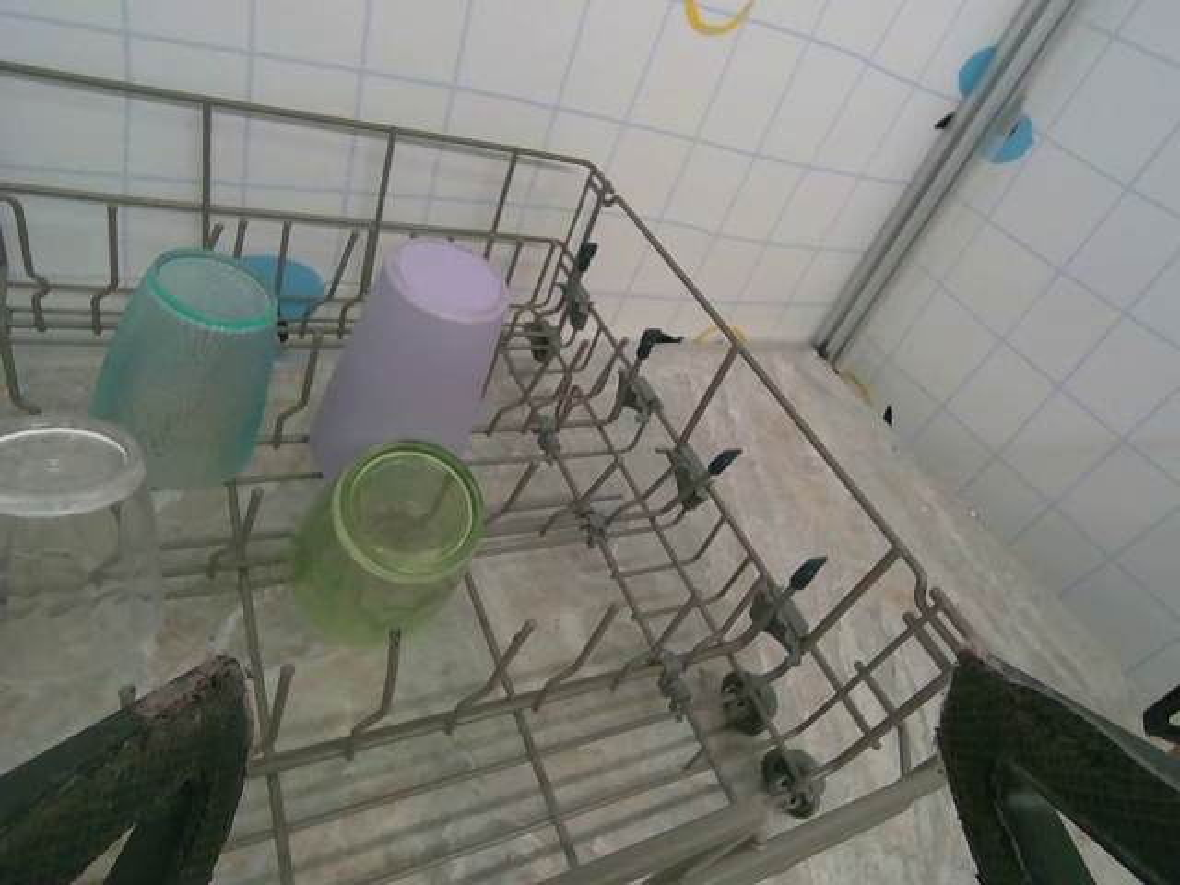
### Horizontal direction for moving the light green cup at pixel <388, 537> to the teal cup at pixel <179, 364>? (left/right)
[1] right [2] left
2

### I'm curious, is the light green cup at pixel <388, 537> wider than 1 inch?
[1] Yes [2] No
1

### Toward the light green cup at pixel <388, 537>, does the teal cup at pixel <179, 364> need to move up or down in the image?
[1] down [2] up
1

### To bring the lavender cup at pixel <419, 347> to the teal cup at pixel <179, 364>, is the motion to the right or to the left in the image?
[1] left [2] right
1

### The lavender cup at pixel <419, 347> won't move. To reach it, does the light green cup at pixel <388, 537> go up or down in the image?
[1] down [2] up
2

